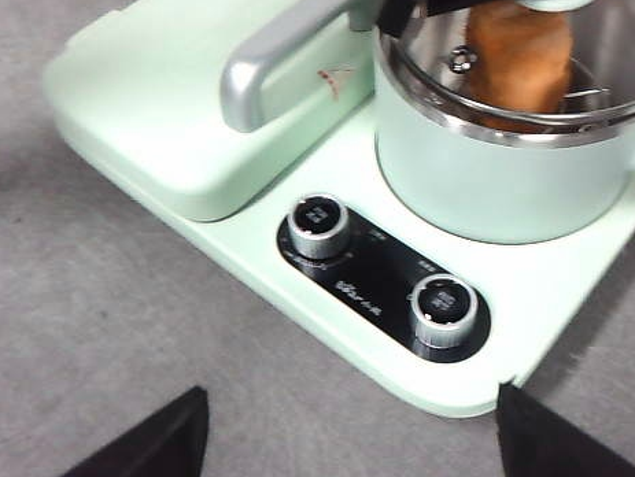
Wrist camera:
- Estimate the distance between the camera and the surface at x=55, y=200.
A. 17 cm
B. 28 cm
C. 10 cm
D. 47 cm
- D
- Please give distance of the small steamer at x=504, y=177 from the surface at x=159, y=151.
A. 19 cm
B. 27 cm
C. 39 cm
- A
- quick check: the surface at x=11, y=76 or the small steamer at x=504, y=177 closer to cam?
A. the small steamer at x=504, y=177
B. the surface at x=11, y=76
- A
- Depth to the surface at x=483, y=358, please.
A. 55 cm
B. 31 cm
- B
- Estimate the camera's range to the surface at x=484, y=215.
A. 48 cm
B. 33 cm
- B
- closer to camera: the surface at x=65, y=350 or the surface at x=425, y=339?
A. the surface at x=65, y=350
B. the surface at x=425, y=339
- B
